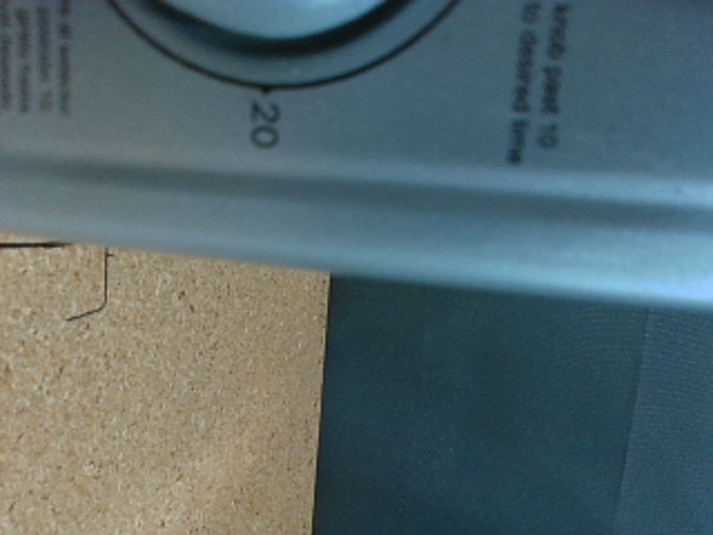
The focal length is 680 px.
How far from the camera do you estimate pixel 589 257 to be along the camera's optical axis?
6.2cm

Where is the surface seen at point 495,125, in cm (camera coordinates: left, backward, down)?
(-1.2, -6.1, -1.2)

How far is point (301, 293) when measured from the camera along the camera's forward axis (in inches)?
15.88

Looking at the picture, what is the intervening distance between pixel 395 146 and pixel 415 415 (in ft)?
1.303

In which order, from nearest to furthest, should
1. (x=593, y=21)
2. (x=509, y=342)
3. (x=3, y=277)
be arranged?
(x=593, y=21) < (x=3, y=277) < (x=509, y=342)

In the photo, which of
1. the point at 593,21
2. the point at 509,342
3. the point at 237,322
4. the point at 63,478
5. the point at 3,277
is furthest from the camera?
the point at 509,342

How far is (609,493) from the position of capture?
1.352ft

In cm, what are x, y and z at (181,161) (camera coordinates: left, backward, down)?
(1.8, -6.7, -1.0)

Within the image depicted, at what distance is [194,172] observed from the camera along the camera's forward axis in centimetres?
6.7

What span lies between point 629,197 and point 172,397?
0.812 ft

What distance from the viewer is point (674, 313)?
0.384 metres

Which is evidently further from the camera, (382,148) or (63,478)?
(63,478)

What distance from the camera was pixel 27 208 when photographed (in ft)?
0.241

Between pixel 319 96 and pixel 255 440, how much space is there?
1.062 ft

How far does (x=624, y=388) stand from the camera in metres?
0.398

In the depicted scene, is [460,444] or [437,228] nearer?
[437,228]

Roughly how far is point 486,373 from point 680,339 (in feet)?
0.366

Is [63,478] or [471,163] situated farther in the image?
[63,478]

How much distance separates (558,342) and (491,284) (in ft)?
1.181

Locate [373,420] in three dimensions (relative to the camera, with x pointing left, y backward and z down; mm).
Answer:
(-4, -454, 103)

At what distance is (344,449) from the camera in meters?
0.464

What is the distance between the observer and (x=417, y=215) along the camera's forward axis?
6.3 cm

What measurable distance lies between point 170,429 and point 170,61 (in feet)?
0.784
